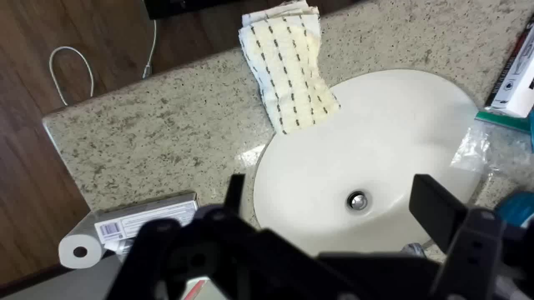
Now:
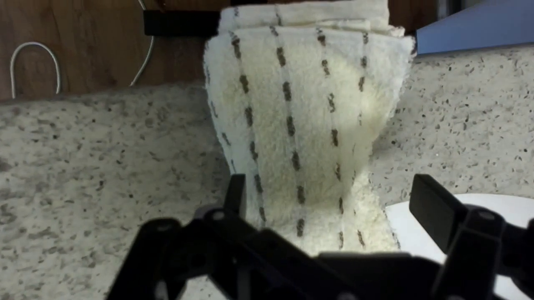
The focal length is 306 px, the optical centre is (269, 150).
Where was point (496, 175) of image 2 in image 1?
[381, 60]
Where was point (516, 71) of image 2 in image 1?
[380, 9]
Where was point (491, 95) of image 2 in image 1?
[370, 23]
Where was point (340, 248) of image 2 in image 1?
[310, 101]
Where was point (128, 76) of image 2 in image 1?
[144, 58]
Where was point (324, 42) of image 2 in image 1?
[286, 21]
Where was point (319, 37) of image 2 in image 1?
[283, 19]
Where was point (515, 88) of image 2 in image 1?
[381, 17]
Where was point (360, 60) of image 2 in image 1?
[301, 24]
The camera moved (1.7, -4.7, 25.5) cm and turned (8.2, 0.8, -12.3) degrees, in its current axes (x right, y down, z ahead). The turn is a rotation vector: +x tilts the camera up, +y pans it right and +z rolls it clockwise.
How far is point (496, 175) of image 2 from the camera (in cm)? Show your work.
In image 1: (381, 60)
Lens distortion: small
With the camera's turn undone = (381, 60) rotated by (-8.2, -0.8, 12.3) degrees = (385, 130)
Shift in x = 385 - 496 = -111 px
Pixels from centre = 385 - 269 = 116 px
Depth = (focal length · move right - pixels from centre · move ahead) / shift = (306 · 1.7 - 116 · 25.5) / (-111) = (520.2 - 2958) / (-111) = -2437.8 / (-111) = 22.0 cm
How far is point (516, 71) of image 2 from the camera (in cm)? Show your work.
In image 1: (380, 9)
Lens distortion: small
With the camera's turn undone = (380, 9) rotated by (-8.2, -0.8, 12.3) degrees = (392, 84)
Shift in x = 392 - 516 = -124 px
Pixels from centre = 392 - 269 = 123 px
Depth = (focal length · move right - pixels from centre · move ahead) / shift = (306 · 1.7 - 123 · 25.5) / (-124) = (520.2 - 3136.5) / (-124) = -2616.3 / (-124) = 21.1 cm
